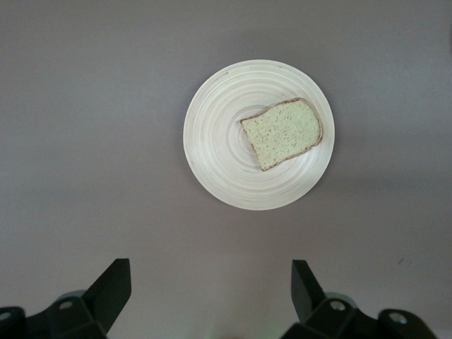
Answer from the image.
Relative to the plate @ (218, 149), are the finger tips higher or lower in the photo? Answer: lower
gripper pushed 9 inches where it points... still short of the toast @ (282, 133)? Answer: yes
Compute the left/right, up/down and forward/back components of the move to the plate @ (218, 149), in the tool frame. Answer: 0.4 inches left / 2.9 inches up / 16.8 inches forward
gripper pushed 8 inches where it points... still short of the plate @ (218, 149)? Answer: yes
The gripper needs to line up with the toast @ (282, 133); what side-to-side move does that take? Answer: 4.7 inches right
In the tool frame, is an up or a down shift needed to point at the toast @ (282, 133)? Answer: up
